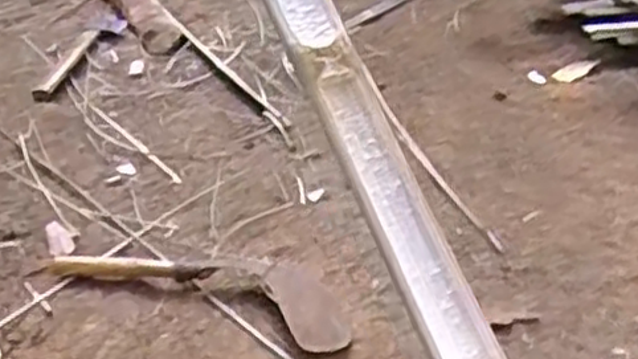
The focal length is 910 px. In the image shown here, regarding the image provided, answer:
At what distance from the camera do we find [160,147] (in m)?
1.451

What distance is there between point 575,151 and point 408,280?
3.279ft

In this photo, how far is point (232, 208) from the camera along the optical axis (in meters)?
1.275

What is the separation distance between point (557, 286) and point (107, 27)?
105.5 cm

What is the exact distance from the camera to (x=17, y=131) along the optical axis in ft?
4.906

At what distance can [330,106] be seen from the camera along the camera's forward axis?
1.437 feet

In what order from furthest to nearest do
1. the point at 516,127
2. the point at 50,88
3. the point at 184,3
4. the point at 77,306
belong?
1. the point at 184,3
2. the point at 50,88
3. the point at 516,127
4. the point at 77,306

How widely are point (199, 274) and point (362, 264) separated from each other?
0.206 metres

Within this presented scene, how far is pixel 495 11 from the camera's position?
70.70 inches

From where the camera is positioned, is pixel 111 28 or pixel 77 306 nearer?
pixel 77 306

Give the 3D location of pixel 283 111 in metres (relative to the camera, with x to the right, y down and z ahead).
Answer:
(-0.058, -0.110, 1.487)

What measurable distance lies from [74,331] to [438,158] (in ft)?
2.027

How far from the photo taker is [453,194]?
4.314 feet

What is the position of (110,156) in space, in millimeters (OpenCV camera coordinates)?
(-330, -36, 1420)

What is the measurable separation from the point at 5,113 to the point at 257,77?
44.8 centimetres

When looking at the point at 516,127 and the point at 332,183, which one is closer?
the point at 332,183

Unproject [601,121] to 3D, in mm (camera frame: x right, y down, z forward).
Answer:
(429, -90, 1447)

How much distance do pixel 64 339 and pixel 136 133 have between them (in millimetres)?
500

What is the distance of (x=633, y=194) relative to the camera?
50.27 inches

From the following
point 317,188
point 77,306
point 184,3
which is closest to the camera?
point 77,306

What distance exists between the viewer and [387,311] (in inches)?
42.30

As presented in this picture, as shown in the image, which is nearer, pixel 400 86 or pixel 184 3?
pixel 400 86

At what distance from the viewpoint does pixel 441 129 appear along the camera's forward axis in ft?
4.762
